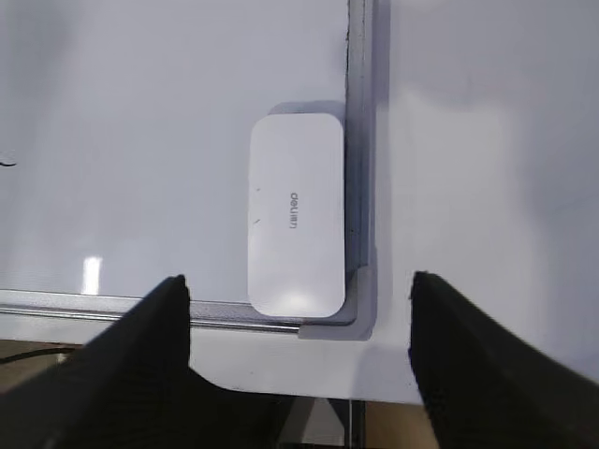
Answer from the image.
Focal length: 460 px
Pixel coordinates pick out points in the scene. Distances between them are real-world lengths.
As the crow flies, the spot at (214, 186) to the spot at (490, 239) is 0.19m.
The spot at (202, 122) has a depth from the camera of 0.34m.
From where the picture was taken, the spot at (158, 216) is about 0.34m away.
The estimated depth of the spot at (583, 221) from the camera is 0.30m.
